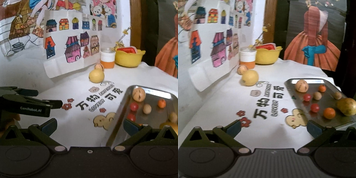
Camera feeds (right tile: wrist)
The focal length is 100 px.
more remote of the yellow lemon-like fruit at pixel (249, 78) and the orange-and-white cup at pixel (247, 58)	orange-and-white cup
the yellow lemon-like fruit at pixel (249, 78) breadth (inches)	2.3
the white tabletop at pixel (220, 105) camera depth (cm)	24.7
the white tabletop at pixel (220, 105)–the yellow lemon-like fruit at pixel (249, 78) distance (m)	0.129
